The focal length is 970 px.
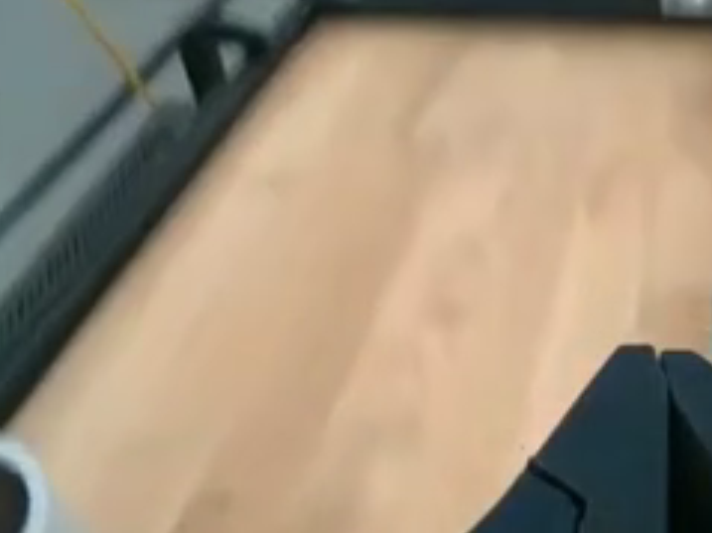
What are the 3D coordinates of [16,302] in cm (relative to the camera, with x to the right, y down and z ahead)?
(-18.3, 1.9, 59.4)

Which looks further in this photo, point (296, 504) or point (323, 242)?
point (323, 242)

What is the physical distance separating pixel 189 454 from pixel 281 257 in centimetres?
14.3

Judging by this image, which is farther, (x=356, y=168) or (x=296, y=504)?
(x=356, y=168)

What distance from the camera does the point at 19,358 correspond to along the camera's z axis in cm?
54.3

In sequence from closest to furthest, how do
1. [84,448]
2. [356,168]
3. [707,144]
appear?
[84,448] → [707,144] → [356,168]

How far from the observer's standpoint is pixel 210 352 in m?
0.541

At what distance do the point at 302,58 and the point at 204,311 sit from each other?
0.280 m

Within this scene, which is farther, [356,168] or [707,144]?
[356,168]

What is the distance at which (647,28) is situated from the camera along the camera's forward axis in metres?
0.719

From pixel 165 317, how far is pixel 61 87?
7.448ft

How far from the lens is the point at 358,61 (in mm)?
754

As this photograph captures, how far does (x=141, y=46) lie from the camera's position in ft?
9.195

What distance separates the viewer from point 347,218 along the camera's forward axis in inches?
23.93

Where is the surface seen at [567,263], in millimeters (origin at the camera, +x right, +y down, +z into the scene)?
(119, -2, 536)

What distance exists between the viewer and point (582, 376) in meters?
0.471

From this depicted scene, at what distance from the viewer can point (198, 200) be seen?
0.651 meters

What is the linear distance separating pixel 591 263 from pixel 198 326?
0.716 ft

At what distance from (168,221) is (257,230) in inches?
2.42

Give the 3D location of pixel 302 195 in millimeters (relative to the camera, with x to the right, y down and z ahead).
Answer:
(-31, -46, 636)

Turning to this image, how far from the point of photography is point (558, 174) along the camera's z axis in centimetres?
60.1

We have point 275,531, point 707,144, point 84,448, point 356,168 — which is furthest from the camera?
point 356,168

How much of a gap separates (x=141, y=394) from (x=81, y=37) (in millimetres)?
2573
